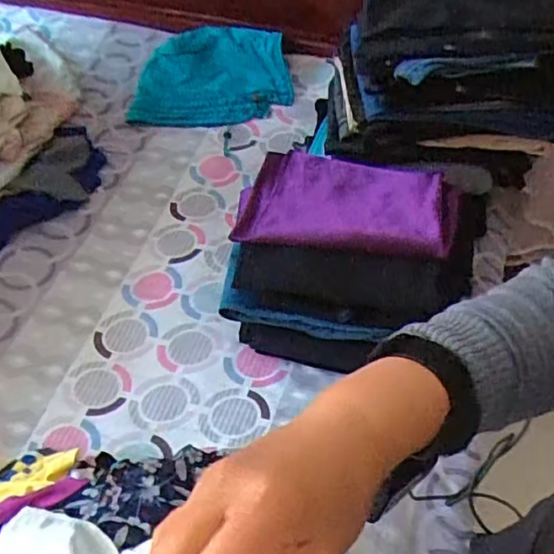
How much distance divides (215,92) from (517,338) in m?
1.121

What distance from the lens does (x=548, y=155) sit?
0.924m

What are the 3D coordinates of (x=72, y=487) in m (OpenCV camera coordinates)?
(-0.258, 0.266, 0.735)

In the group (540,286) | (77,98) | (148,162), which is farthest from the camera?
(77,98)

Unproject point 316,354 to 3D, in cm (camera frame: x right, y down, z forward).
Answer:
(6.0, 11.8, 89.4)

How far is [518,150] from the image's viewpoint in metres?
0.914

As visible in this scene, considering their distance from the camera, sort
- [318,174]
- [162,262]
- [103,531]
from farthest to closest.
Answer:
1. [162,262]
2. [318,174]
3. [103,531]

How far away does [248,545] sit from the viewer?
21.5 centimetres

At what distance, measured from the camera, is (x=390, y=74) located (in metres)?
0.759

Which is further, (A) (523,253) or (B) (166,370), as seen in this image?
(A) (523,253)

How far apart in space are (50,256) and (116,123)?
0.392m

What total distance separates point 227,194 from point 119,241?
229 mm

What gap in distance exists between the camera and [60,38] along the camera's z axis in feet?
5.028

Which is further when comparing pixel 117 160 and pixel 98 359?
pixel 117 160

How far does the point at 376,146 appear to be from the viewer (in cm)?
89.5

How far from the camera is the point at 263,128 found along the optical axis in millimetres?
1266

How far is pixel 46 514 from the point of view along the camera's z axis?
2.121ft

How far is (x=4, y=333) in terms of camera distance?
97.6 centimetres

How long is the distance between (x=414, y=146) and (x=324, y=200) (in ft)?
0.608

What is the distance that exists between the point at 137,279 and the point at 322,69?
698 millimetres

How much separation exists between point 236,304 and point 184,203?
0.356 metres

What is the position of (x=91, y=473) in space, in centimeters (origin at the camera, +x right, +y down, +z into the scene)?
(-25.7, 27.2, 80.4)

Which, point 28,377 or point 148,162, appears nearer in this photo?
point 28,377
